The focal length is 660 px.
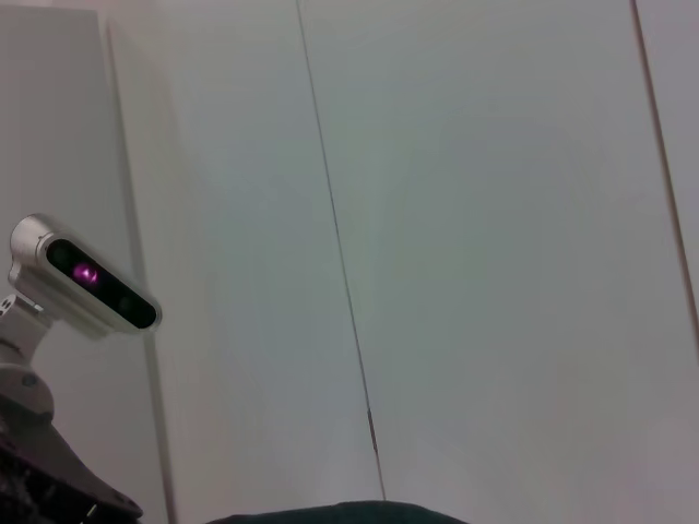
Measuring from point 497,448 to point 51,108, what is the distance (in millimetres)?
1140

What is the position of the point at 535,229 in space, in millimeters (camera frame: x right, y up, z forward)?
(128, 25, 476)

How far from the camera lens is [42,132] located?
129.4 centimetres

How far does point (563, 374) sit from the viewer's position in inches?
18.68

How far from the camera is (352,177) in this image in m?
0.650

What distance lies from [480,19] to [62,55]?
3.589ft

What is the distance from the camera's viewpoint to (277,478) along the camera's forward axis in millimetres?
866

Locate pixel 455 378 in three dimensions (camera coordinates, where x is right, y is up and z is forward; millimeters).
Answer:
(84, -97, 566)

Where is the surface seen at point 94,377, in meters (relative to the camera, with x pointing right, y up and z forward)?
(-0.522, -0.224, 1.326)

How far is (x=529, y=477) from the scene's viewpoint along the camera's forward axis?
0.515m

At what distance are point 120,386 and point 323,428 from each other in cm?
73.7

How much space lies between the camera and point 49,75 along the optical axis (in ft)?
4.283

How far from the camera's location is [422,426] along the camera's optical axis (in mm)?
612

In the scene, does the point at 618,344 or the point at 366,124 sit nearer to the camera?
the point at 618,344

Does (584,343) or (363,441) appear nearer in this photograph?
(584,343)

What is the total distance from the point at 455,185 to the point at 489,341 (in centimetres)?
12.8

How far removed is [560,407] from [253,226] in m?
0.484

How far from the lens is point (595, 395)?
1.493 ft

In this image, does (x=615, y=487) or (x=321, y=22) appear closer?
(x=615, y=487)

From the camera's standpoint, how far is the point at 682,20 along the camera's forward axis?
37.4 centimetres

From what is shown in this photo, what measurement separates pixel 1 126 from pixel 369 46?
0.953 metres
